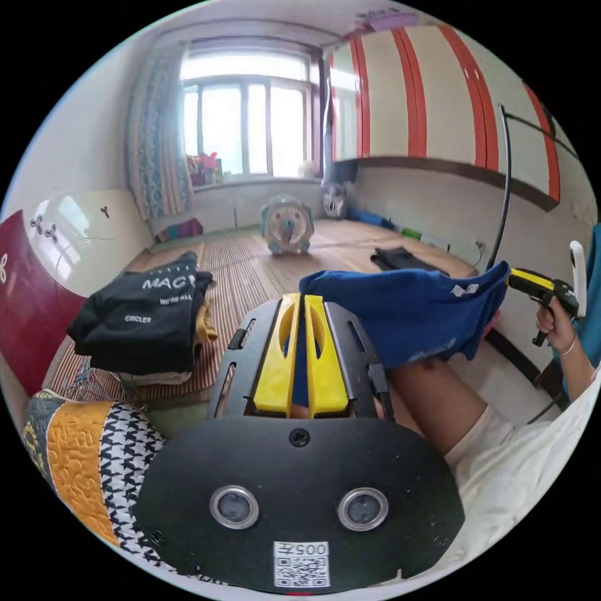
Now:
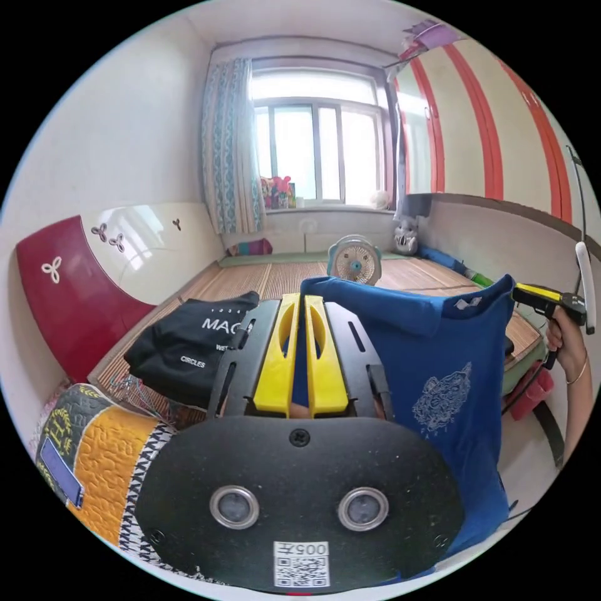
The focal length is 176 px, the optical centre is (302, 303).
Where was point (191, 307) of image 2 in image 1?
[128, 278]
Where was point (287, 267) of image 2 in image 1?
[221, 243]
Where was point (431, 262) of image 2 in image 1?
[361, 223]
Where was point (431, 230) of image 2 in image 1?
[359, 194]
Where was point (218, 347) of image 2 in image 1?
[162, 301]
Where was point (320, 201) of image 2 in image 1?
[248, 175]
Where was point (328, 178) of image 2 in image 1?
[255, 152]
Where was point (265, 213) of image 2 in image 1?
[192, 191]
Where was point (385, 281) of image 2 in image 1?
[320, 240]
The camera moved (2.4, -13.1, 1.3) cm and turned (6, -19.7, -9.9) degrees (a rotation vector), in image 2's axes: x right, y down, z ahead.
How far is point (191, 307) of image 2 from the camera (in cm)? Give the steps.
Match in image 1: (128, 278)
Lens distortion: too large to triangulate
Depth ≈ 56.6 cm
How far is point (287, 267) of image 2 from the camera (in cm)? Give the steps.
Match in image 1: (221, 243)
Lens distortion: too large to triangulate
Depth ≈ 157.3 cm
